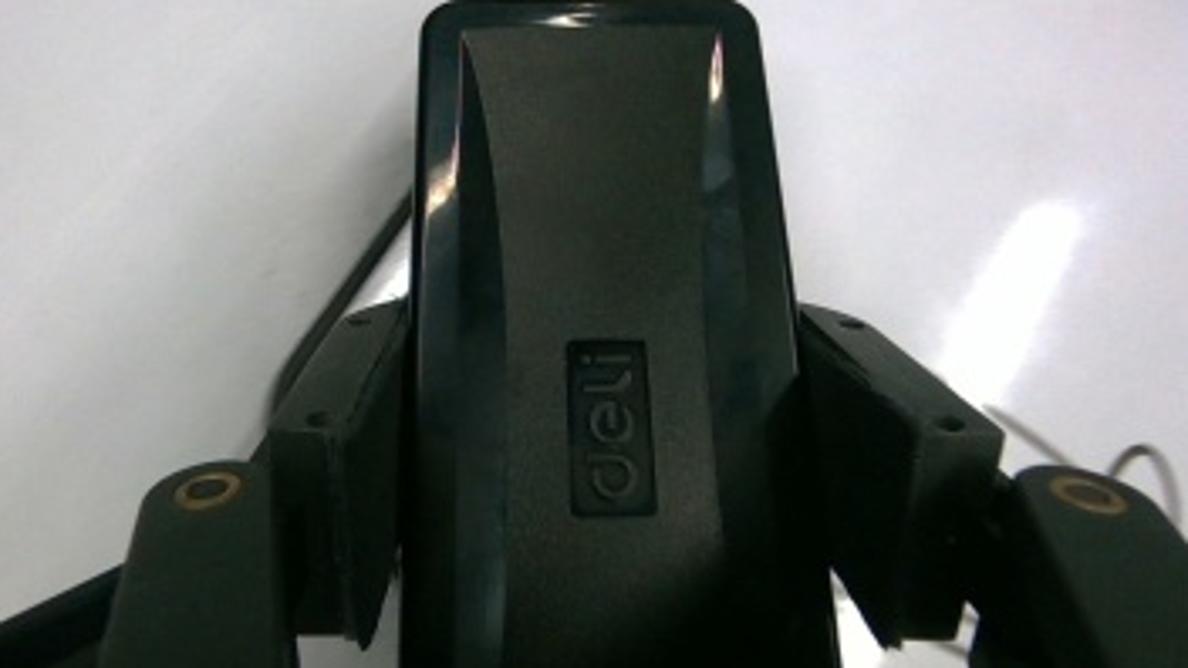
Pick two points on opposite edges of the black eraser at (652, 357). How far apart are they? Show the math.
Actual span ≈ 4.1 cm
Edge pixels: (416, 357), (794, 357)
Span in the image = 794 − 416 = 378 px
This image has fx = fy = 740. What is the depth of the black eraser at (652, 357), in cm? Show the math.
Depth = focal length × actual span / span in the image = 740 × 4.1 / 378 = 8.0 cm
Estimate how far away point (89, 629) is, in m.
0.059
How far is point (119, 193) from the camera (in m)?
0.134
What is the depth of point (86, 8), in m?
0.147
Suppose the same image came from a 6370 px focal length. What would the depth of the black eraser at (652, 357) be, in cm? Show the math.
Depth = focal length × actual span / span in the image = 6370 × 4.1 / 378 = 69.1 cm
